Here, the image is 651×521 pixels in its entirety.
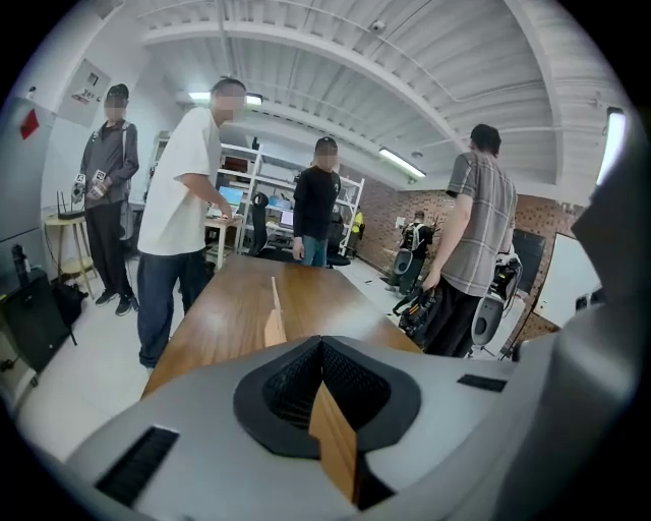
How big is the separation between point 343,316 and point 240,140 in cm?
456.1

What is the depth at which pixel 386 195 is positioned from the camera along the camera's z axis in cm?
479.9

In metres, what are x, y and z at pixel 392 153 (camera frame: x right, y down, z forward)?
(1.226, -1.891, 2.320)

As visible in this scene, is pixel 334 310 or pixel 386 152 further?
pixel 386 152

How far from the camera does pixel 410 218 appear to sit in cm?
380.5

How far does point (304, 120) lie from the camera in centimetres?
231.8

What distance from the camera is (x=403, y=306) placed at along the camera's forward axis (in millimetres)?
2413

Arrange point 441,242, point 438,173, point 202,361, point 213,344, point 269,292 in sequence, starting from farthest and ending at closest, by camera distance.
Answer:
point 438,173, point 441,242, point 269,292, point 213,344, point 202,361

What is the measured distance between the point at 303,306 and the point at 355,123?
11.066ft

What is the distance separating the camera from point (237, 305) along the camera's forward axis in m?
0.366

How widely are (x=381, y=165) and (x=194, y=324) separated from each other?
4.537 metres

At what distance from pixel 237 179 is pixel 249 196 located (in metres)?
0.439

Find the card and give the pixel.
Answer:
(275,329)

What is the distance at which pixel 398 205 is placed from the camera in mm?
4270

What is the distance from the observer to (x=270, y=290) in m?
0.494

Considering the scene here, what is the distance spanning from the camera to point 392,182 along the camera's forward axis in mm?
3865

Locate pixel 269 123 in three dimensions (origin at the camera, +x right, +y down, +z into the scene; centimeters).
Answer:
(-113.8, -278.4, 247.4)

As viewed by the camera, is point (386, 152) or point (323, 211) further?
point (386, 152)
